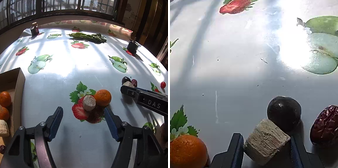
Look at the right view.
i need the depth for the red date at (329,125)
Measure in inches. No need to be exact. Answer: Roughly 4 inches.
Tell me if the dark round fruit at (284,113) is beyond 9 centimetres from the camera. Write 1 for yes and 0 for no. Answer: 1
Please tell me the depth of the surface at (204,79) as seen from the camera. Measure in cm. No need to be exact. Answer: Somewhere near 19 centimetres.
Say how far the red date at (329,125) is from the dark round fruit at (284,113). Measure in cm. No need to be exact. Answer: They're about 3 centimetres apart.
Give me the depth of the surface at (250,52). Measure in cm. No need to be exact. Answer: 20 centimetres, roughly.
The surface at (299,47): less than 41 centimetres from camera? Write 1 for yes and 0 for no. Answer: 1
